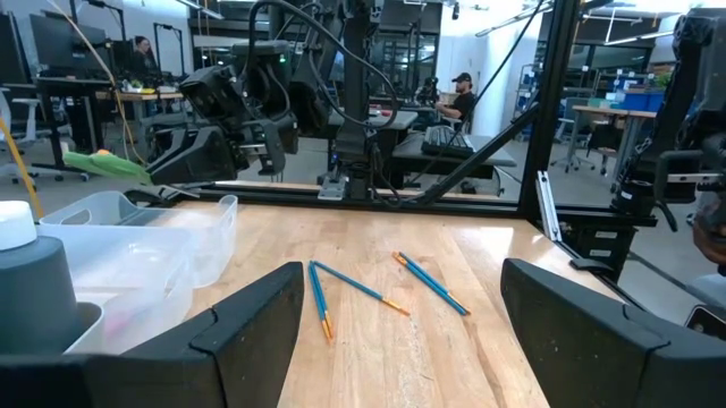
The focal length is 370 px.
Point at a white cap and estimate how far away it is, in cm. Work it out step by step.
Location: (18, 234)
Opposite edges: (18, 201), (18, 246)
Size in the image = 246 - 201 = 45 px
Physical size ≈ 2.8 cm
Distance = focal length × physical size / size in the image = 370 × 2.8 / 45 = 23.0 cm
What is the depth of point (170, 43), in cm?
492.0
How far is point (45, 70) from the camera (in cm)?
351.9
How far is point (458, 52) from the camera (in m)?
5.35
